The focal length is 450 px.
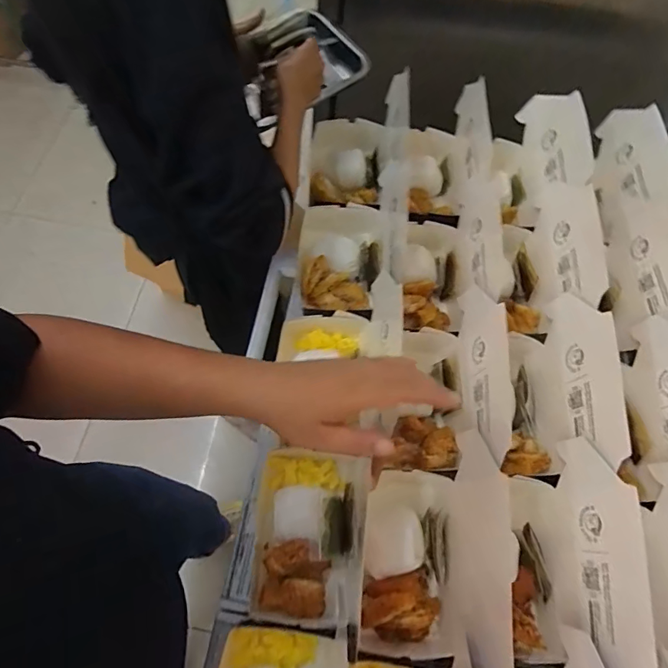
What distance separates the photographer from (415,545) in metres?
0.543

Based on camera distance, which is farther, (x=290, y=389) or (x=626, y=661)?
(x=626, y=661)

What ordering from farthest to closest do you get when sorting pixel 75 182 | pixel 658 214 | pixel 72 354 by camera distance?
pixel 75 182
pixel 658 214
pixel 72 354

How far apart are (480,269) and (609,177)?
13.22 inches

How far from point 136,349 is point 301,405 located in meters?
0.157

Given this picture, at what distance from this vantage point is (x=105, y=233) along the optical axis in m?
1.701

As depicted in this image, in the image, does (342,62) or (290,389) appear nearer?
(290,389)

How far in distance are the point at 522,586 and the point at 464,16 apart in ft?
3.738

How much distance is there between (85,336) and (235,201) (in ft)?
0.642

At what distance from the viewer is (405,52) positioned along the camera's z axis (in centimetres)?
102.5

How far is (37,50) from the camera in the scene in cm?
62.1

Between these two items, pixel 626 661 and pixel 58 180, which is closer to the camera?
pixel 626 661

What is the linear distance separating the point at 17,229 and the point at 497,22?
173.3cm

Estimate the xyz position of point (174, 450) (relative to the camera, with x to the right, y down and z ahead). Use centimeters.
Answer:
(-48.3, 35.1, 134.6)

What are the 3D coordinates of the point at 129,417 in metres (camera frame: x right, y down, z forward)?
(-0.189, 0.076, 0.410)

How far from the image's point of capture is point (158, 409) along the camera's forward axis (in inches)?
16.00

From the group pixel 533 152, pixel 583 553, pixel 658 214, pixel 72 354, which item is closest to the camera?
pixel 72 354

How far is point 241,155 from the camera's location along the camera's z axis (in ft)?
1.485

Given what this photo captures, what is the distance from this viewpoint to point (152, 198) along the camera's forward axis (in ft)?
1.914

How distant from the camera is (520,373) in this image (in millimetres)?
662

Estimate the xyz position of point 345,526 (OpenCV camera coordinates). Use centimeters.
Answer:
(1.3, 23.9, 56.2)

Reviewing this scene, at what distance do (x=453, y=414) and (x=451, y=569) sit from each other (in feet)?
0.638

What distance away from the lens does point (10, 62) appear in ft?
6.395
